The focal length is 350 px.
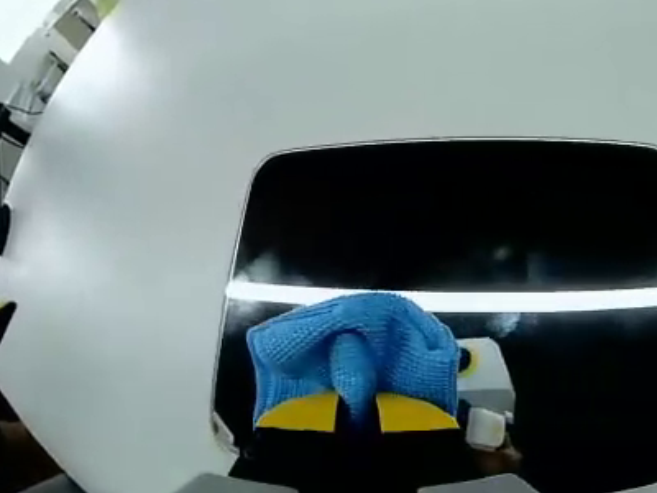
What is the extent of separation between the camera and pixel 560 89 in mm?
144

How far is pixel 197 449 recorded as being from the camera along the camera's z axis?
154 mm

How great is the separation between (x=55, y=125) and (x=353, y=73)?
0.527m

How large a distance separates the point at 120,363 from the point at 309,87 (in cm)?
22.1

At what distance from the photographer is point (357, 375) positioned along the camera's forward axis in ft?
0.340

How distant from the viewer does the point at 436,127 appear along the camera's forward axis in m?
0.163

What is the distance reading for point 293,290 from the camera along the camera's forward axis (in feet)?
0.517

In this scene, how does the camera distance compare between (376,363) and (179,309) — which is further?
(179,309)

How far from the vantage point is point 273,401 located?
11.6cm

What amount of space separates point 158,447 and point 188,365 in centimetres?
6.0

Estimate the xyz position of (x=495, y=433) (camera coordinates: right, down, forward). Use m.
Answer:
(0.062, 0.071, 0.106)

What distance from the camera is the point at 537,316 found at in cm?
11.6

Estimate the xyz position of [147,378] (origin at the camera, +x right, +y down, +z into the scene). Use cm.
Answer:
(-11.1, 8.1, 18.0)

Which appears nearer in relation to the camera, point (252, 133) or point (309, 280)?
point (309, 280)

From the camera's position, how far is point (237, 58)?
251mm

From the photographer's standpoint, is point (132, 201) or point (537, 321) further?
point (132, 201)

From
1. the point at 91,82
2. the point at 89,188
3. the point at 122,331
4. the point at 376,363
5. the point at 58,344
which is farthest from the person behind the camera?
the point at 91,82

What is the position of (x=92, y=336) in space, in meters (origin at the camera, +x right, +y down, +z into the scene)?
(-0.177, 0.068, 0.210)

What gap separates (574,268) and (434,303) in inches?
2.42

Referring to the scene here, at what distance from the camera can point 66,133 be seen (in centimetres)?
36.5

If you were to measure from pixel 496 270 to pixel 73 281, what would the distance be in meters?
0.312

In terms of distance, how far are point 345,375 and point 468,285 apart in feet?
0.204

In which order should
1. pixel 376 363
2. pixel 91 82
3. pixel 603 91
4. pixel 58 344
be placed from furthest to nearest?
pixel 91 82
pixel 58 344
pixel 603 91
pixel 376 363
